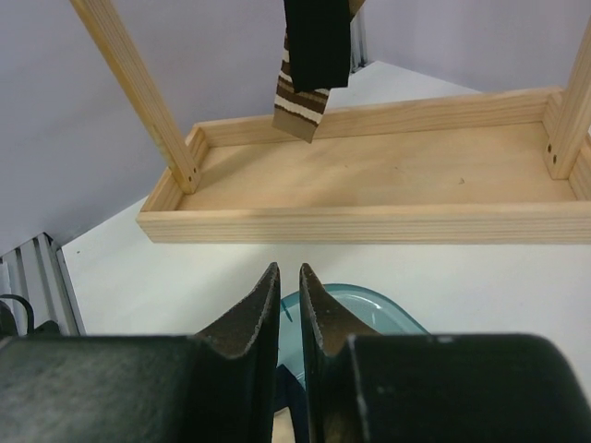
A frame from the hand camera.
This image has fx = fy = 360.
need to line the fingers up with the slanted post seen at 99,16, which way, left or right? Answer: Left.
camera to the slanted post seen at 99,16 distance pls
Answer in centimetres. Answer: 40 centimeters.
